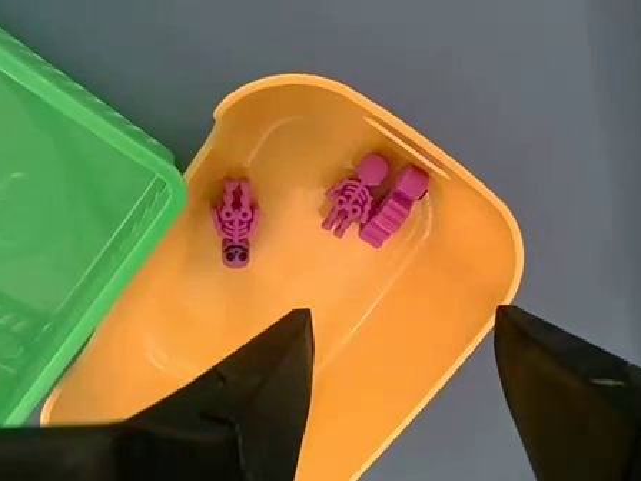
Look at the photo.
how much to nudge the hand left or right for the green tray at pixel x=43, y=188
left by 12.7 cm
up or down in the picture so the gripper points at the green tray at pixel x=43, y=188
up
Advance the TCP 20 cm along its approach direction: would it remain short of the orange tray at pixel x=404, y=299? (Y/N)
N
